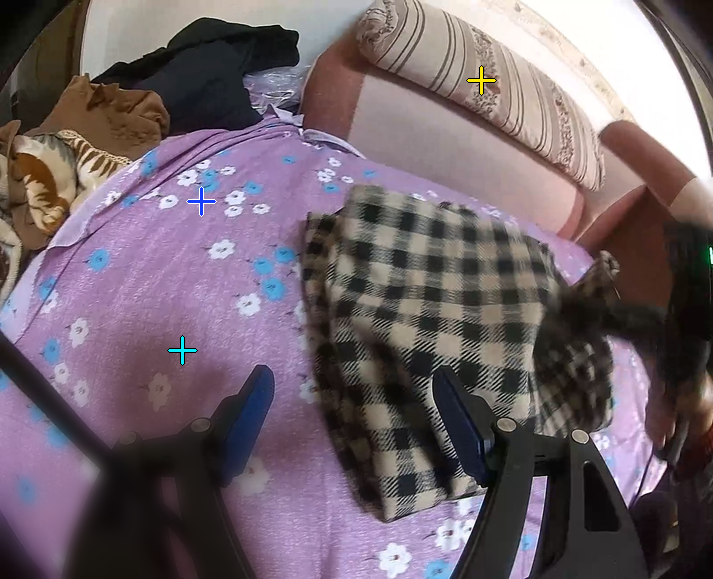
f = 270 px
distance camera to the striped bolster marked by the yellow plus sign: 36.4 cm.
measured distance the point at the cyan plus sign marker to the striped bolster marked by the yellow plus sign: 62.0 cm.
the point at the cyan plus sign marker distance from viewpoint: 16.2 cm.
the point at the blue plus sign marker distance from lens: 24.8 cm.
